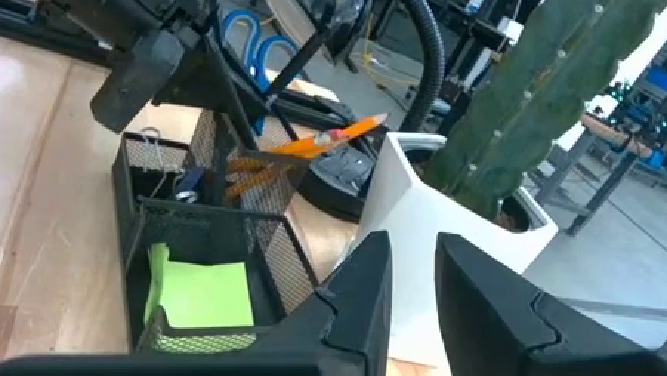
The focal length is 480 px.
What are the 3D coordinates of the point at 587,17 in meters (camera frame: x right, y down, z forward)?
(0.153, -0.102, 0.271)

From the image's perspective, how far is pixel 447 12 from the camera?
466.1 centimetres

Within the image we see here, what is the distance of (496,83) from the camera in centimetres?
32.0

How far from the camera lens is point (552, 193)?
3.261 metres

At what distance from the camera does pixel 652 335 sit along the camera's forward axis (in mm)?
2606

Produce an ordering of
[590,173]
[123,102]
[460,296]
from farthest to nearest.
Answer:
[590,173]
[123,102]
[460,296]

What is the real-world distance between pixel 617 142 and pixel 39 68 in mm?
3273

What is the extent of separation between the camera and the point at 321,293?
2.97 inches

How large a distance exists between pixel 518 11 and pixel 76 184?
4.091 meters

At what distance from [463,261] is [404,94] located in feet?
14.739

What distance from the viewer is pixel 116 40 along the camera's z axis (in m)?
0.304

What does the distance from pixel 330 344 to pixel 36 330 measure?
26.7cm

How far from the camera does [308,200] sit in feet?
1.651

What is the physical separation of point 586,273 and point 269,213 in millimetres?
3118

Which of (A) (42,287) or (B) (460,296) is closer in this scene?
(B) (460,296)

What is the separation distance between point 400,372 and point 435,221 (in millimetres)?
126

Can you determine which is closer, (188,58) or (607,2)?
(607,2)

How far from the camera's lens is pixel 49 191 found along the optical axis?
35.8 cm

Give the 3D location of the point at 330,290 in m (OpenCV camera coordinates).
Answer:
(0.000, 0.016, 0.076)

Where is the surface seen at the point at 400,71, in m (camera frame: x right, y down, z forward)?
(0.664, -1.145, 4.668)

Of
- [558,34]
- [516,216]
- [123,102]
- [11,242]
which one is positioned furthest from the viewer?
[516,216]

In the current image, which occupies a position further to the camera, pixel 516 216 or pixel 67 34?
pixel 67 34

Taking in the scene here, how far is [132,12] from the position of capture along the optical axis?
11.50 inches
